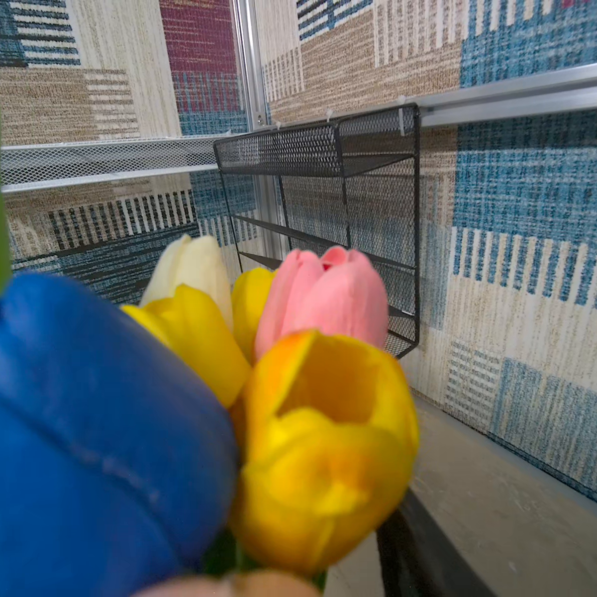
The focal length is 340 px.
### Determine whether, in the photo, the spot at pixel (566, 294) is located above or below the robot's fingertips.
Above

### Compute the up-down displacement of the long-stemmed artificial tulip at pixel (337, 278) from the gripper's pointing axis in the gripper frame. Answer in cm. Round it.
5 up

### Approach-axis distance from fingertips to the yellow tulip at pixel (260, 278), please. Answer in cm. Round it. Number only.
4

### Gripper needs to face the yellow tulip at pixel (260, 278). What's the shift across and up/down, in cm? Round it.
1 to the left; 4 up

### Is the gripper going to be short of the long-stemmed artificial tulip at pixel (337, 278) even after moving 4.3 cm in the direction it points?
No

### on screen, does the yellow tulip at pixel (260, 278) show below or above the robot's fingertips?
Above

